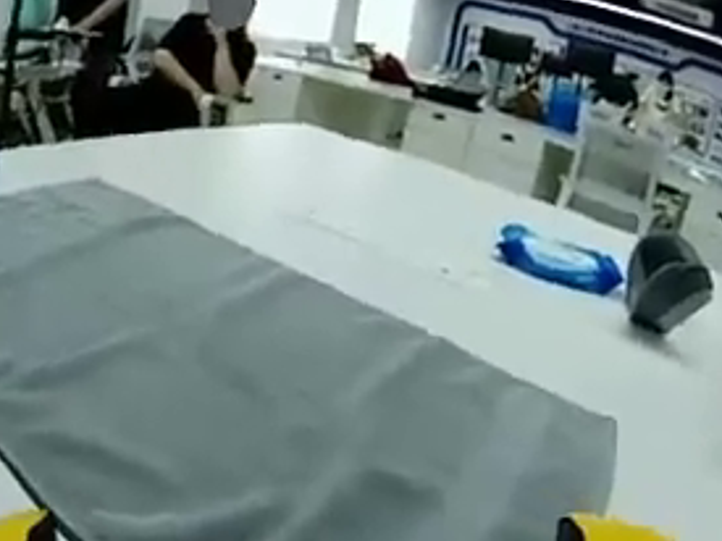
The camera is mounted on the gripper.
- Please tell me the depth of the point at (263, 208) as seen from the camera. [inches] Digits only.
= 28.2
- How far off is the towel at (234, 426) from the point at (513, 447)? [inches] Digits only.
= 7.5
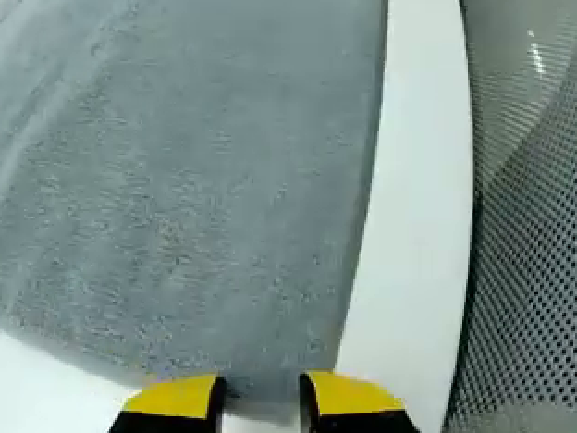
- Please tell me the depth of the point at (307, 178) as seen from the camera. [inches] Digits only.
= 6.6
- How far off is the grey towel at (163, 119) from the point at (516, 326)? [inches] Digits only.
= 7.2
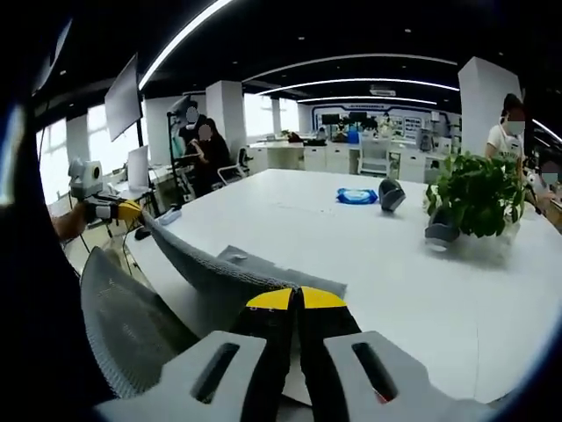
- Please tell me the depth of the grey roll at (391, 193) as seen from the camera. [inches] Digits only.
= 23.7
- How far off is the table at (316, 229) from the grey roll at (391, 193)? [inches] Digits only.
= 12.0
